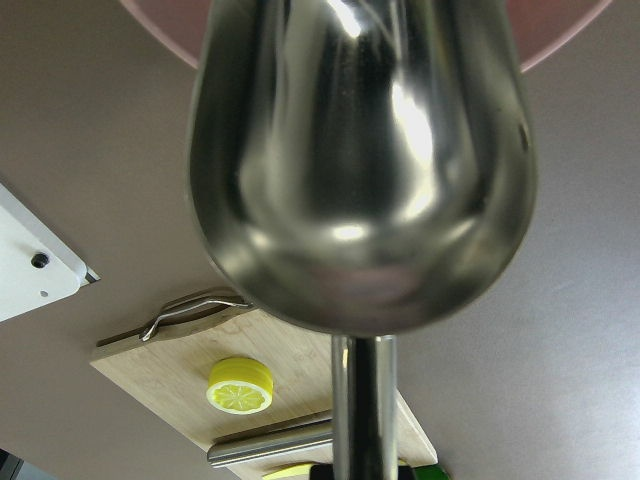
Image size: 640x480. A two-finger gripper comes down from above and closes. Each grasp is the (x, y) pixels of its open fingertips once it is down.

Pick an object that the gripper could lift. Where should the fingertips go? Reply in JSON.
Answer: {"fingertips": [[198, 376], [284, 387]]}

